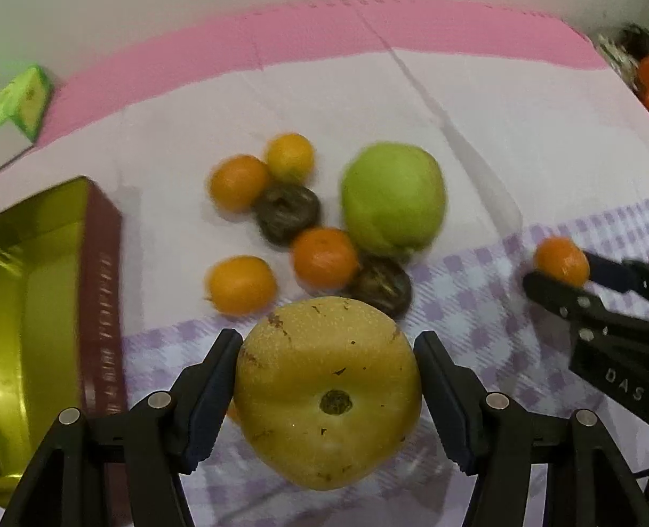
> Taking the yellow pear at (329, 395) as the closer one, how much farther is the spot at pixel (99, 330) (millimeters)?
68 mm
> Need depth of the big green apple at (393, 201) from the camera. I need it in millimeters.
166 mm
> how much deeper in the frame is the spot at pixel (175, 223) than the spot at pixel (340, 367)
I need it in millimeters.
129 mm
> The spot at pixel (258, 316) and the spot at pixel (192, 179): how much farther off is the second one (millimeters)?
40 mm
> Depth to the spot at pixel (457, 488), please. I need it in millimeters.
153 mm
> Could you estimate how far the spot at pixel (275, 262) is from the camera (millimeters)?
209 mm
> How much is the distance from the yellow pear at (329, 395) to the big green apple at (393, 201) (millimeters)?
108 mm
